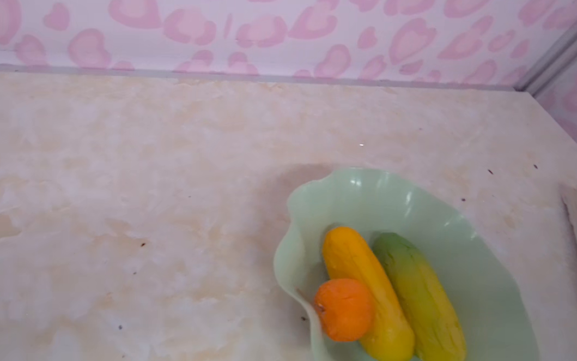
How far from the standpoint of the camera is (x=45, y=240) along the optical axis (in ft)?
0.994

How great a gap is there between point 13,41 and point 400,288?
526 mm

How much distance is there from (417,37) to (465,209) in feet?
0.897

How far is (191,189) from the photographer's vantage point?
39.8cm

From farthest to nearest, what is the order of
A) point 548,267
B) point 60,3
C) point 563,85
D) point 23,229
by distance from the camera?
point 563,85
point 548,267
point 60,3
point 23,229

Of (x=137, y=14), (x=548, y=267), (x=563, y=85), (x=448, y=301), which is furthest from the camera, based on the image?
(x=563, y=85)

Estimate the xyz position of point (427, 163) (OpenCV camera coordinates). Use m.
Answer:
(0.180, -0.022, 0.567)

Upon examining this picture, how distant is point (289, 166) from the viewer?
472 millimetres

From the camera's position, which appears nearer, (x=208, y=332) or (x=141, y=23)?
(x=208, y=332)

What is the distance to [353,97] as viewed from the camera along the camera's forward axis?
605mm

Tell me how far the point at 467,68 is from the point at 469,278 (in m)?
0.454

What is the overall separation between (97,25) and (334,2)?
1.083 feet

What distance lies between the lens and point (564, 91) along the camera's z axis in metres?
0.794

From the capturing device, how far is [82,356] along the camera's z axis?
26.5 centimetres

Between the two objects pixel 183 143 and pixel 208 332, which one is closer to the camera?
pixel 208 332

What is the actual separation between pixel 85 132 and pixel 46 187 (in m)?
0.084

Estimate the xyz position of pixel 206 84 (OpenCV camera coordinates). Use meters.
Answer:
(-0.120, -0.128, 0.511)

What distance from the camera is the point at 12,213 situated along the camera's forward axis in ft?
0.997

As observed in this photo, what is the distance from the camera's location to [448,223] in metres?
0.421

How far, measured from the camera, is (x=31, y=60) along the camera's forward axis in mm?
437

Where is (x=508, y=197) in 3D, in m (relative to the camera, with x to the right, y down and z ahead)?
(0.279, 0.022, 0.577)

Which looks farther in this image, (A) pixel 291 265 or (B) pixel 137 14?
(B) pixel 137 14

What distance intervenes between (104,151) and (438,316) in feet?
1.186
